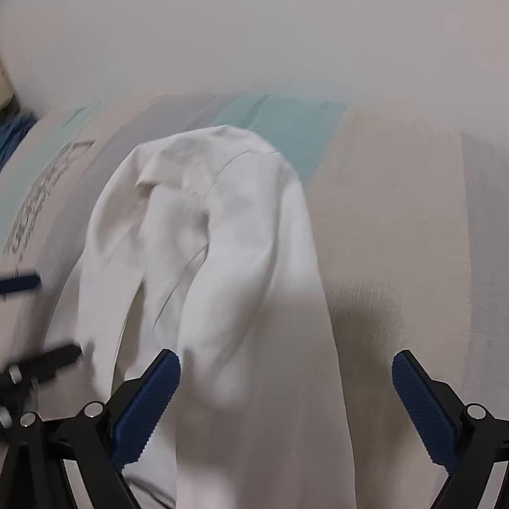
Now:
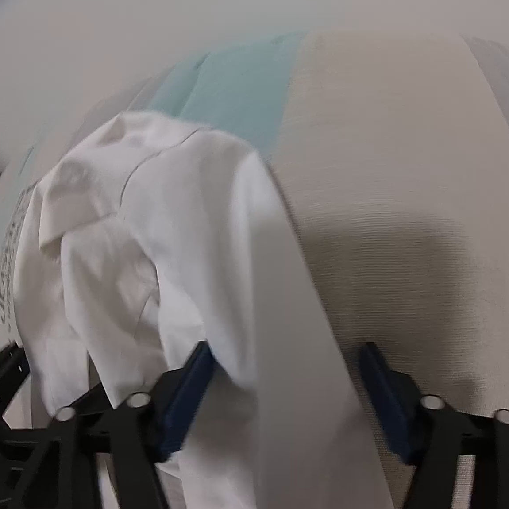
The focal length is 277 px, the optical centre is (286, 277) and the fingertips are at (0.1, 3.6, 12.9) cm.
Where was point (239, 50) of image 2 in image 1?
[293, 103]
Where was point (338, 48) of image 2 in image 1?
[367, 128]
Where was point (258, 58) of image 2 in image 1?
[308, 116]
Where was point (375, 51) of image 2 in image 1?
[392, 137]
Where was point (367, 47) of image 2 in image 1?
[387, 132]
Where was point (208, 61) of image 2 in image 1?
[267, 102]
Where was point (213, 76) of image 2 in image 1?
[270, 117]
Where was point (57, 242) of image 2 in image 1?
[149, 188]
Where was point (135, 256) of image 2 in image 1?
[197, 226]
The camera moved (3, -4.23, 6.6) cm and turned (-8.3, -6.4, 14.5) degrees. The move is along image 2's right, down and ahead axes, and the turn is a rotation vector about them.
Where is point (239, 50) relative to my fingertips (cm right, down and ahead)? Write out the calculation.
Same point in image 1: (293, 103)
Lens distortion: too large to triangulate
Depth by eye ≈ 18.7 cm
Right of the camera ≈ -4.3 cm
Down from the camera ≈ -20.8 cm
Offset = (right, down, depth) - fingertips = (-4.3, -20.8, 18.7) - (0.1, 3.6, 12.9) = (-4.4, -24.4, 5.8) cm
Is that point where the fingertips would close? no
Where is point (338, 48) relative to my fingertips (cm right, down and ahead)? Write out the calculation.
Same point in image 1: (367, 128)
Lens distortion: too large to triangulate
Depth by eye ≈ 15.7 cm
Right of the camera ≈ 4.1 cm
Down from the camera ≈ -17.8 cm
Offset = (right, down, depth) - fingertips = (4.1, -17.8, 15.7) - (0.1, 3.6, 12.9) = (4.0, -21.4, 2.8) cm
Is that point where the fingertips would close? no
